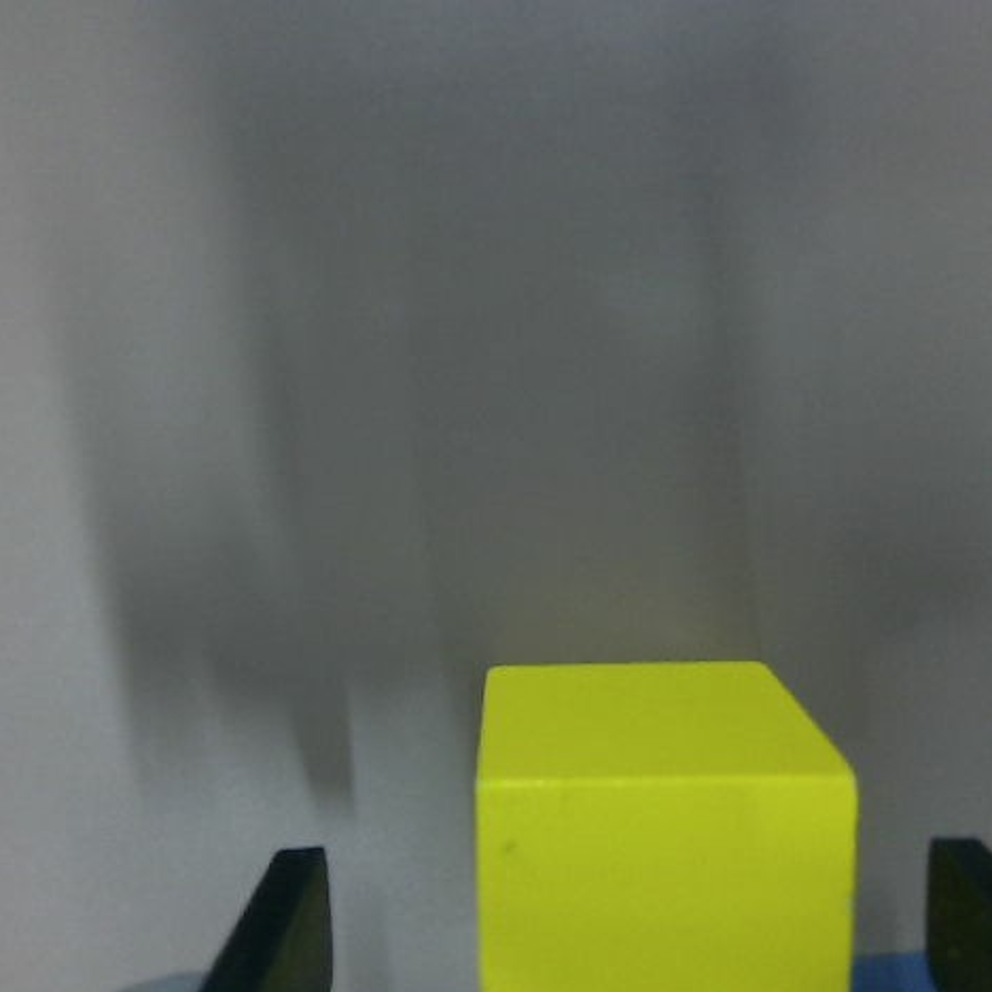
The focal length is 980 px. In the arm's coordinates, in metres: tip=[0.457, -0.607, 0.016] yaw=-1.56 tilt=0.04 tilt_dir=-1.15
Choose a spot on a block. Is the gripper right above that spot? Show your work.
Block: at (664, 819)
Going straight down, the gripper lands at: (622, 865)
Error right in the picture ≈ 0.002 m
Error up in the picture ≈ 0.021 m
Picture right, in the arm's axes = (cos(yaw), sin(yaw)) = (cos(-1.56), sin(-1.56)) = (0.011, -1.000)
Picture up, in the arm's axes = (-sin(yaw), cos(yaw)) = (1.000, 0.011)
Move = error right × picture right + error up × picture up = 0.002 × (0.011, -1.000) + 0.021 × (1.000, 0.011) = (0.021, -0.002) m
Goal = tip + move = (0.457, -0.607) + (0.021, -0.002) = (0.478, -0.609) m
Distance to move = √(0.021² + (-0.002)²) = 0.021 m
Lined up (within 0.02 m)? 0.021 ≥ 0.02, so no
